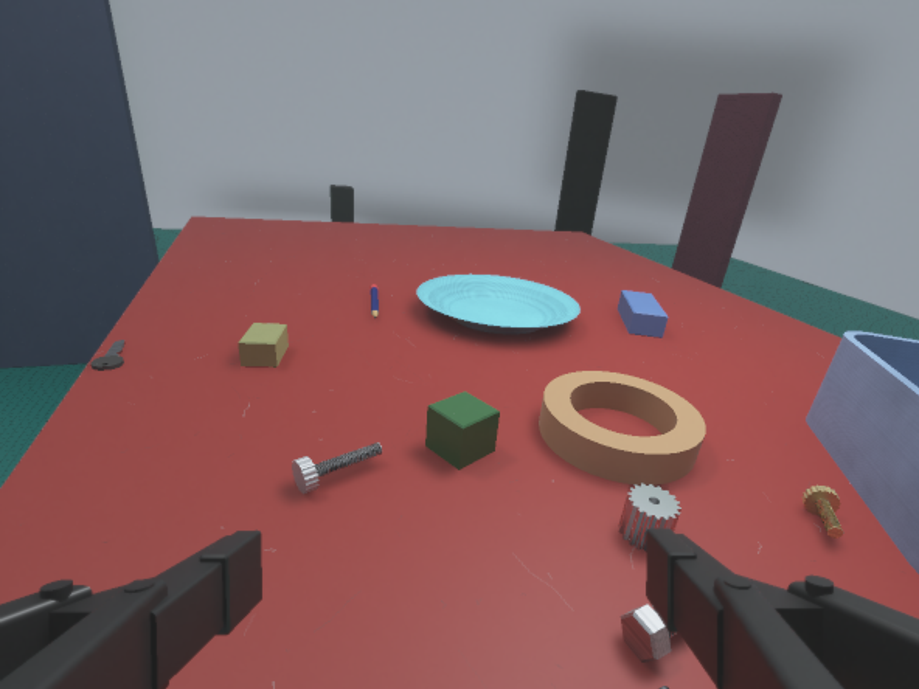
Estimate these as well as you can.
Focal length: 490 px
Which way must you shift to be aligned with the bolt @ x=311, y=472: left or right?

left

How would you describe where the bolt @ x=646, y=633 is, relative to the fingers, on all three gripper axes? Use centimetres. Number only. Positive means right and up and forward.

+7.1, -5.9, +7.1

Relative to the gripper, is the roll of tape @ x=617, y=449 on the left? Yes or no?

No

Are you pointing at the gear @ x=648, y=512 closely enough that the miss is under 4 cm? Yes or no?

No

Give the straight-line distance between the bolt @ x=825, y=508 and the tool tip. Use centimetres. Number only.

26.5

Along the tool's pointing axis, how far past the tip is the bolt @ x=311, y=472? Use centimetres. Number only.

13.9

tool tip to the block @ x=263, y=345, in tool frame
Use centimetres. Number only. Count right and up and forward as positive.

-17.2, +6.1, +26.5

